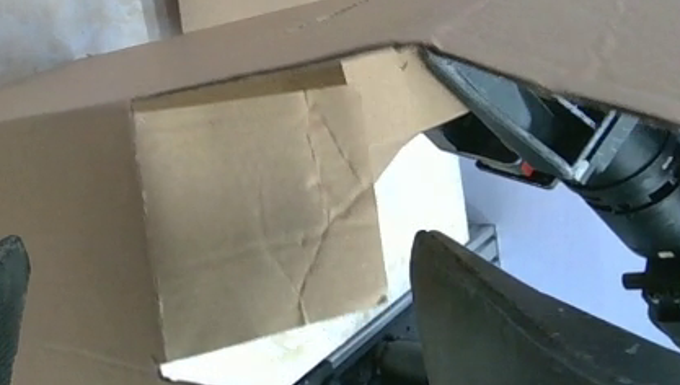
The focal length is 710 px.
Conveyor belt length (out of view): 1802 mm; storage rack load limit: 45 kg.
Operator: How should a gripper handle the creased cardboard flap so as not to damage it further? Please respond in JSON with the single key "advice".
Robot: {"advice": "Grasp the flap gently by a flat edge, away from the creases, and move it slowly to avoid tearing or further bending it."}
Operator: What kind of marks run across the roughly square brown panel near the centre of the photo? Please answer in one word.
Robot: Creases
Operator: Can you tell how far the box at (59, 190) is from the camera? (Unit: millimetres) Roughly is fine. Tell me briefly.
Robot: Maybe 160 millimetres.
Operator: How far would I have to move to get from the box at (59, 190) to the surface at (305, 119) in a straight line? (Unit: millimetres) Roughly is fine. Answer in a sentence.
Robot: My estimate is 61 millimetres.
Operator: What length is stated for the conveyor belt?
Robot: 1802 mm
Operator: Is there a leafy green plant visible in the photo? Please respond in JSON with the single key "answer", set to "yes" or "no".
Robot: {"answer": "no"}
